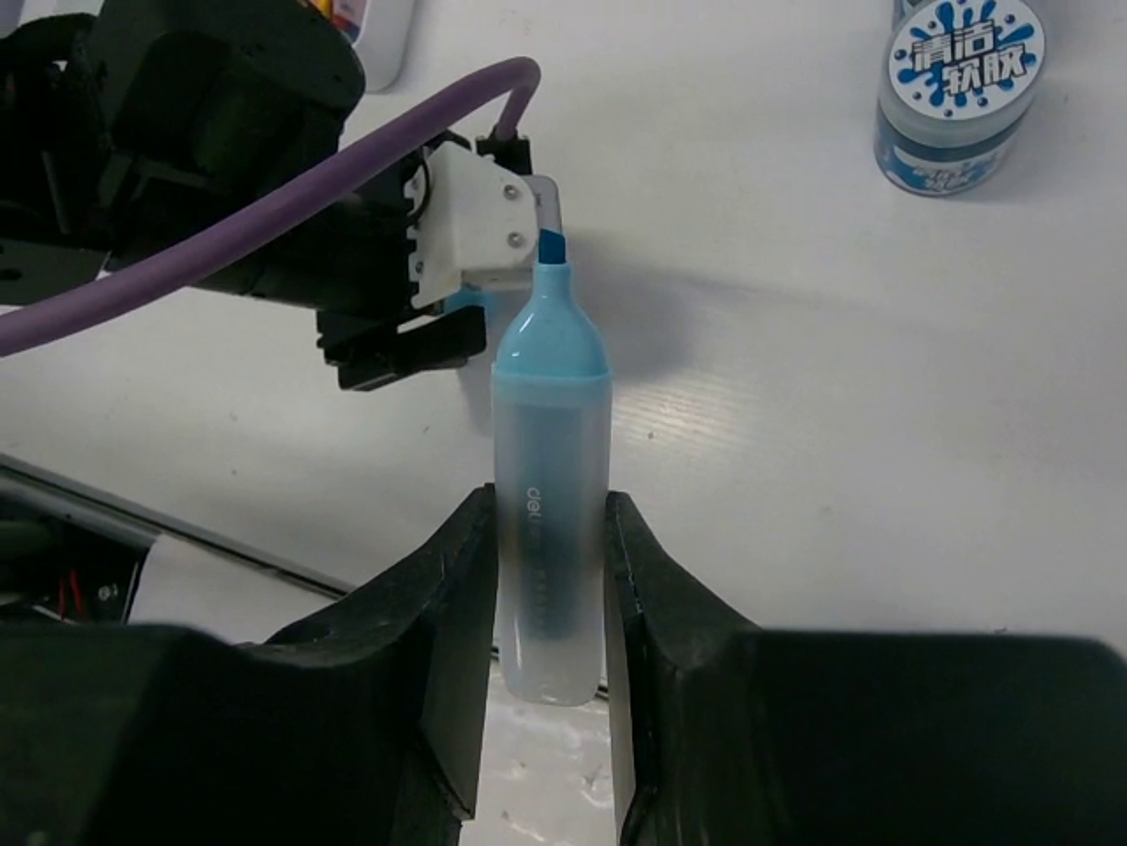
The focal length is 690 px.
The real-world width of the pale blue tube at [550, 371] is close to 0.023 metres.
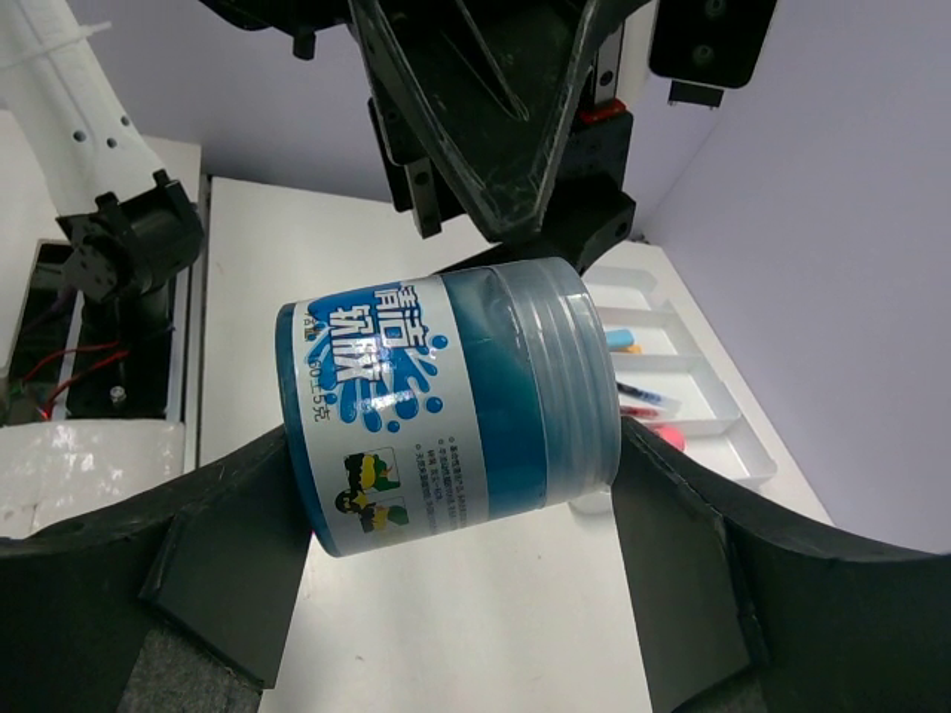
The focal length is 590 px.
The real-world width of the blue-lidded tub is close to 0.067 metres.
